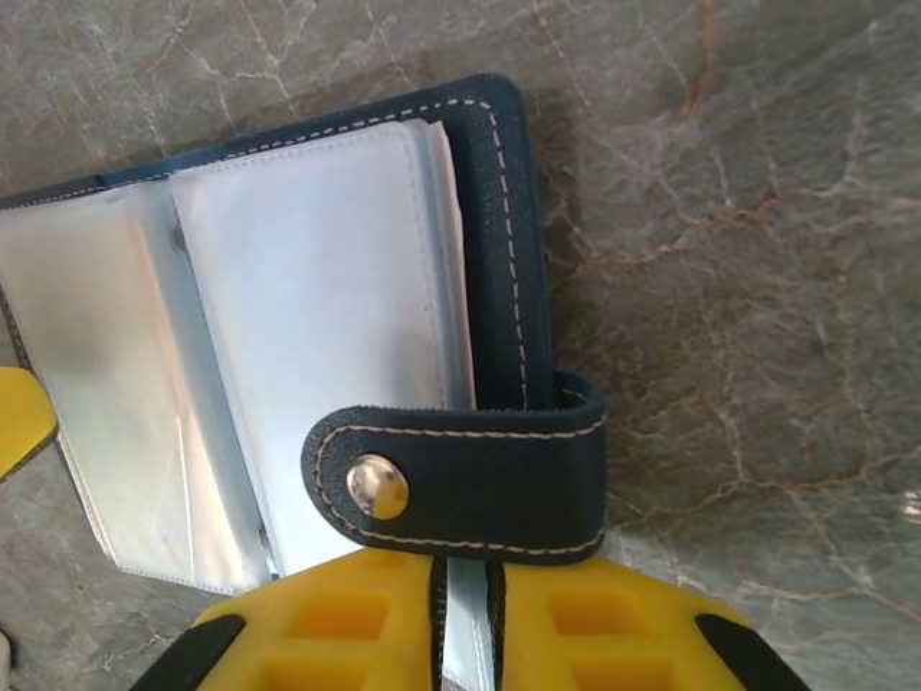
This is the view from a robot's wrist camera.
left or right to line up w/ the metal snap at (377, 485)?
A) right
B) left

B

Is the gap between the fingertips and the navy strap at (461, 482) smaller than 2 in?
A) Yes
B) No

A

